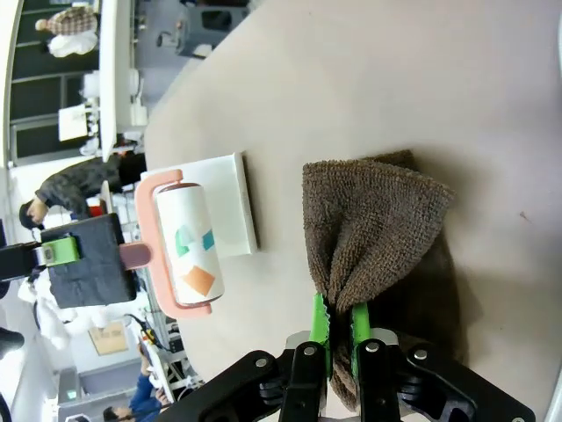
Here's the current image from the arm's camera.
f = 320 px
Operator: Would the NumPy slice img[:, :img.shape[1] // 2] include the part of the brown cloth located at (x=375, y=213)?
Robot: No.
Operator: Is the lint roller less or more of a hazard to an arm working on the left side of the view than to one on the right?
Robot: More.
